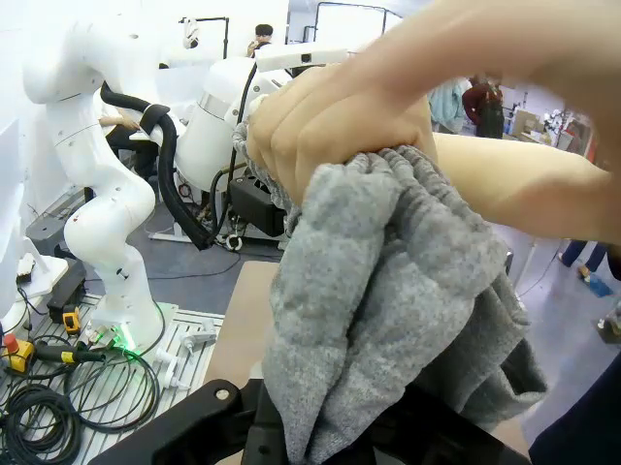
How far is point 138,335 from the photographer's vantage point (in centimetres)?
76.1

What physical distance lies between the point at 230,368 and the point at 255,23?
382.0 cm

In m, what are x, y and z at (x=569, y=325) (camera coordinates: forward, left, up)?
(2.051, -1.909, -0.623)

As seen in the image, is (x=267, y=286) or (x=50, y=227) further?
(x=50, y=227)

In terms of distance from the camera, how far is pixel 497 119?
337.1 cm

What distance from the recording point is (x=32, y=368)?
2.073 ft

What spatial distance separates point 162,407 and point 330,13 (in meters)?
4.401

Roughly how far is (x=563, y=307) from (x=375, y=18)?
12.358 feet

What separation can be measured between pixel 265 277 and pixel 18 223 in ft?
2.393

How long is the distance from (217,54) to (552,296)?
315.5cm

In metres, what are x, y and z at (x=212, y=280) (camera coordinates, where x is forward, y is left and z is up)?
(2.364, 0.678, -0.267)

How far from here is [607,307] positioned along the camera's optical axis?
224.1 cm

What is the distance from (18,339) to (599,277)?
13.629 feet

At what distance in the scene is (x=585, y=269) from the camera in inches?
102.70

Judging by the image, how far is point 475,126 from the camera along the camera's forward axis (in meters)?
3.572

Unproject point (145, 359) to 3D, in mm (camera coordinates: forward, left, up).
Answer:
(737, 393, -280)

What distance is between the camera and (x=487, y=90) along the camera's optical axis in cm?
328.6

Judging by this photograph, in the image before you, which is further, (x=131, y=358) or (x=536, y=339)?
(x=536, y=339)

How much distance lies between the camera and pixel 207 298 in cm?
219.5

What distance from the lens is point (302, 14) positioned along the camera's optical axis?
14.161ft

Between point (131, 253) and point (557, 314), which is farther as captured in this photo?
point (557, 314)

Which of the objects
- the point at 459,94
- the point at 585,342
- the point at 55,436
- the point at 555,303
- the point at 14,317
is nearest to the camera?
the point at 55,436

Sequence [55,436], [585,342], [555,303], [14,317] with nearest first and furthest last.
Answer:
[55,436] < [14,317] < [585,342] < [555,303]
